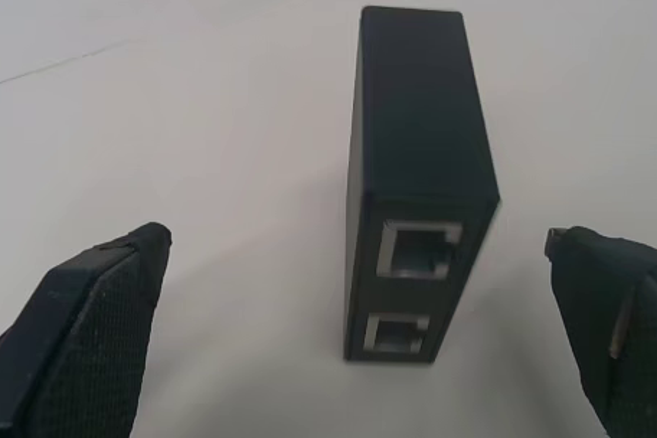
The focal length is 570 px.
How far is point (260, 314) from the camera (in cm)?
13.0
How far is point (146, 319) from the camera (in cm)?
9.0
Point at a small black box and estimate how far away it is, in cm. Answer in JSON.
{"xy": [415, 177], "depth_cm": 8.2}
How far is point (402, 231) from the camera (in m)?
0.09
